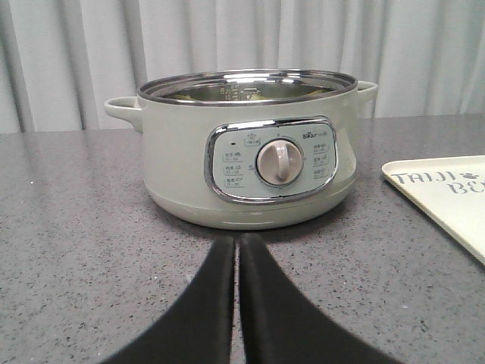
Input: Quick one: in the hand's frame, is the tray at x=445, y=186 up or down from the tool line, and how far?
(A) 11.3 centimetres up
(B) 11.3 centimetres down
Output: (B) 11.3 centimetres down
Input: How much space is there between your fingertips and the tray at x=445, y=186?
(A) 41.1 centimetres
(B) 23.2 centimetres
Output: (A) 41.1 centimetres
